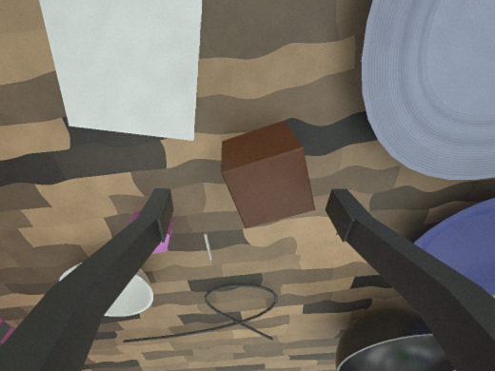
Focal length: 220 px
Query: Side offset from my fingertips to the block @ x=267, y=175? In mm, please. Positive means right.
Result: +11
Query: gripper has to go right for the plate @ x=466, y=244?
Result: Yes
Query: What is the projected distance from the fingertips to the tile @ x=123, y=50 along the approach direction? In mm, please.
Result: 62
